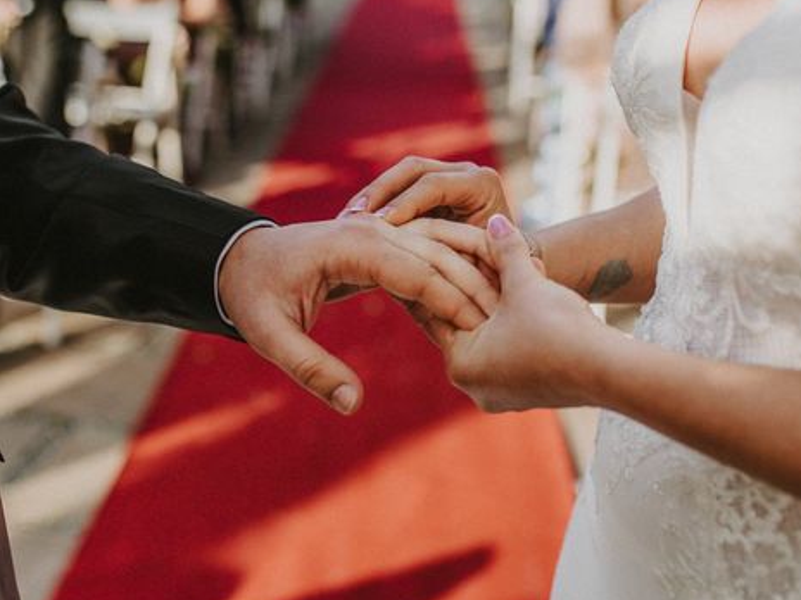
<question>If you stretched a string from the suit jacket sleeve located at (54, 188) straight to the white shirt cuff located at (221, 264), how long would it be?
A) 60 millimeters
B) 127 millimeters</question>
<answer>B</answer>
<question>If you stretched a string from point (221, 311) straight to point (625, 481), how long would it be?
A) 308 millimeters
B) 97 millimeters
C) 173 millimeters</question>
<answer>A</answer>
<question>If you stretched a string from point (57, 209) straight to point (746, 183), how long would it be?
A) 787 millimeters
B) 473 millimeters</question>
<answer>B</answer>
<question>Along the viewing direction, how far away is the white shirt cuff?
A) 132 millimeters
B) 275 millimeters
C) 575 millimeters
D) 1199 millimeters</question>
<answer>D</answer>
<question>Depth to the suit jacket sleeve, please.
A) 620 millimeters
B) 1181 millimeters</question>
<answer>B</answer>
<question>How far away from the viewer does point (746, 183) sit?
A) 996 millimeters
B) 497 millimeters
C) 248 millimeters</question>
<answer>A</answer>
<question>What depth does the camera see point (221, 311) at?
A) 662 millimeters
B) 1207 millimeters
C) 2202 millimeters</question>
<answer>B</answer>
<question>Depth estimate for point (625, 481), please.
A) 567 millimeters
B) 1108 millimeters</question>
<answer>B</answer>
